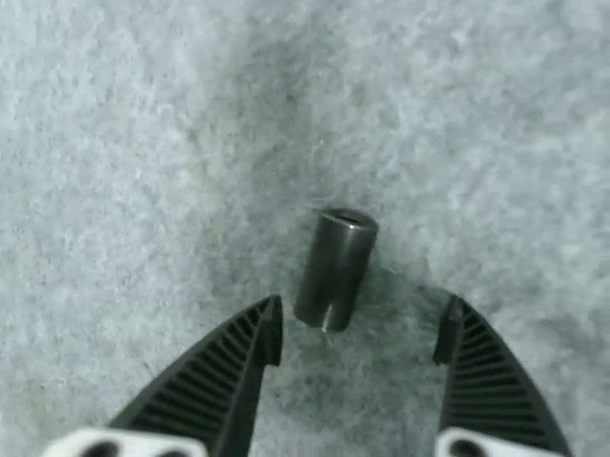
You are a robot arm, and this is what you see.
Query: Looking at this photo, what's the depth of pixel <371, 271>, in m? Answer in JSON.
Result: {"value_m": 0.113}
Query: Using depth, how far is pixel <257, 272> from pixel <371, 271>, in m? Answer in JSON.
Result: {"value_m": 0.037}
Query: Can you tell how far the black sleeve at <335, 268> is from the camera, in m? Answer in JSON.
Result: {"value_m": 0.112}
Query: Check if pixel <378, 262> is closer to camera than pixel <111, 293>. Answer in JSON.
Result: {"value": true}
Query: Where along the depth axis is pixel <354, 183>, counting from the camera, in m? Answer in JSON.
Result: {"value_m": 0.114}
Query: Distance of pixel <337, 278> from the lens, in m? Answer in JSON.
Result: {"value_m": 0.112}
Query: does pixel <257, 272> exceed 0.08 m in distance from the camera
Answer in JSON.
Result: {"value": true}
